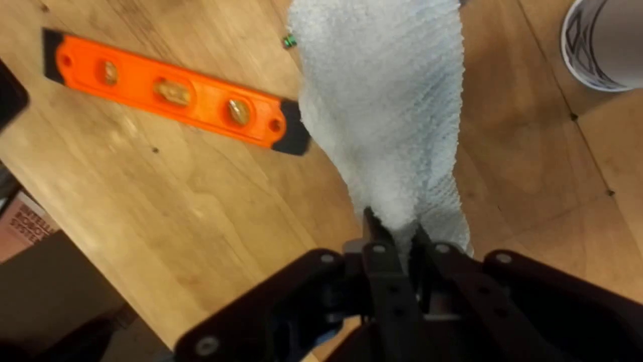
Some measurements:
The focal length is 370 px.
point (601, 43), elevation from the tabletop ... 39 millimeters
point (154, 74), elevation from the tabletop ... 16 millimeters
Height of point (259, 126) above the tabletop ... 16 millimeters
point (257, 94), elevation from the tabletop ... 15 millimeters
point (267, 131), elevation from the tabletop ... 16 millimeters
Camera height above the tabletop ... 296 millimeters
